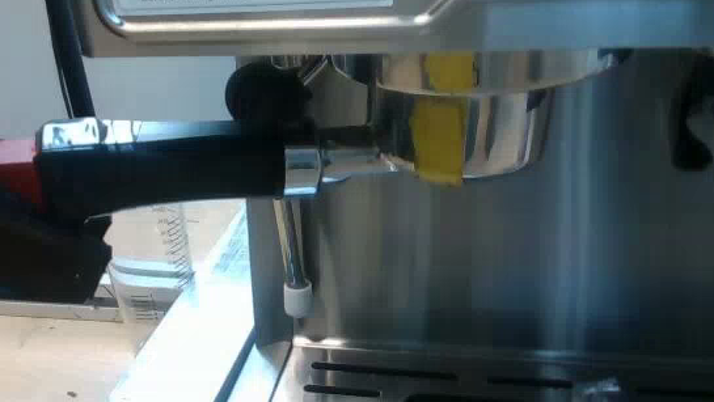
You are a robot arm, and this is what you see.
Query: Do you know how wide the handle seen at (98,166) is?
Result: It measures about 2.5 centimeters.
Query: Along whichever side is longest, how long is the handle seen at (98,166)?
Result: Approximately 7.4 centimeters.
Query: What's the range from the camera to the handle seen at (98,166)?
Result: It's about 23.6 centimeters away.
